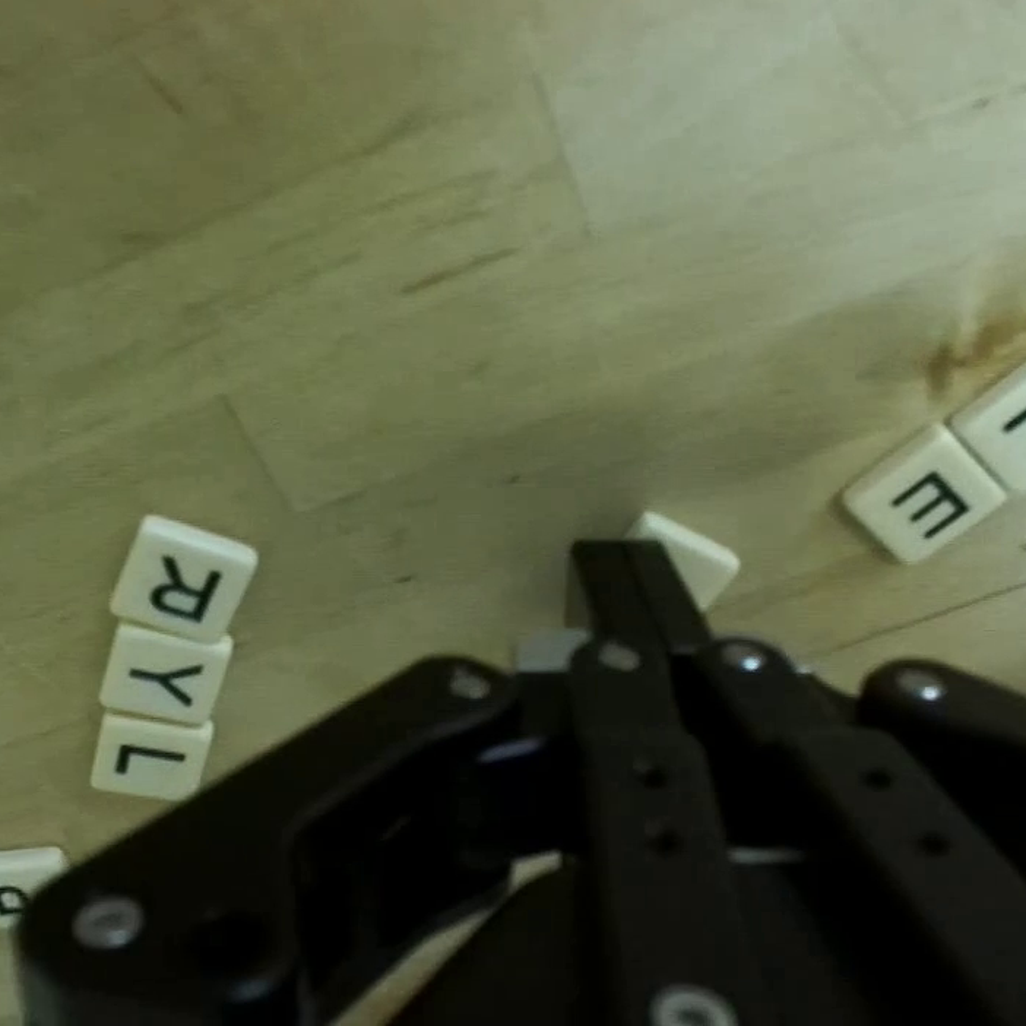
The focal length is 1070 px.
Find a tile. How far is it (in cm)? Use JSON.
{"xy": [927, 494], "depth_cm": 16.8}
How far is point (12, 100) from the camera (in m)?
0.130
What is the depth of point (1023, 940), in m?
0.074
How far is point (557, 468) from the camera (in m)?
0.165
